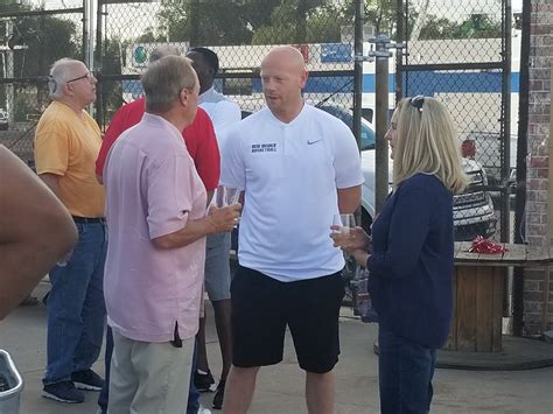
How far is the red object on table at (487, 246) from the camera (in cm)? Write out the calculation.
Opposite edges: (471, 244), (506, 249)
Actual size ≈ 23.5 cm
Apparent size = √((506 - 471)² + (249 - 244)²) = 35 px
Focal length ≈ 1080 px
Depth = focal length · actual size / apparent size = 1080 · 23.5 / 35 = 725.1 cm
